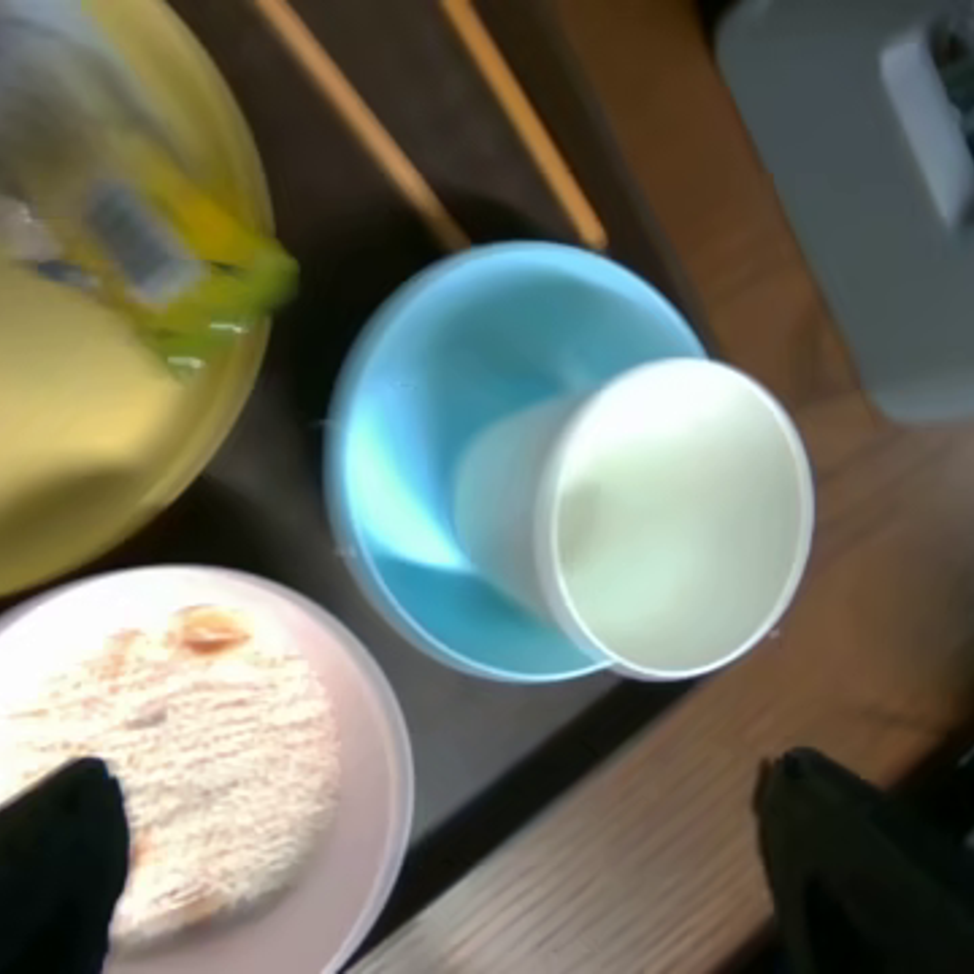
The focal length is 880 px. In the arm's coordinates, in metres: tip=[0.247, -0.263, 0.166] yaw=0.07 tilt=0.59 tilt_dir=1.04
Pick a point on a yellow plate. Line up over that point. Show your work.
Yellow plate: pixel (22, 436)
Where the gripper would land: (230, 626)
Offset right in the image: about -0.054 m
Offset up in the image: about 0.050 m
Image right, in the arm's axes = (cos(yaw), sin(yaw)) = (cos(0.07), sin(0.07)) = (0.998, 0.070)
Image up, in the arm's axes = (-sin(yaw), cos(yaw)) = (-0.070, 0.998)
Move = offset right * image right + offset up * image up = -0.054 * (0.998, 0.070) + 0.050 * (-0.070, 0.998) = (-0.057, 0.046) m
Target = tip + move = (0.247, -0.263) + (-0.057, 0.046) = (0.190, -0.217) m
Length of the move = sqrt((-0.057)^2 + 0.046^2) = 0.073 m
Lined up before moving (within 0.02 m)? 0.073 >= 0.02, so no
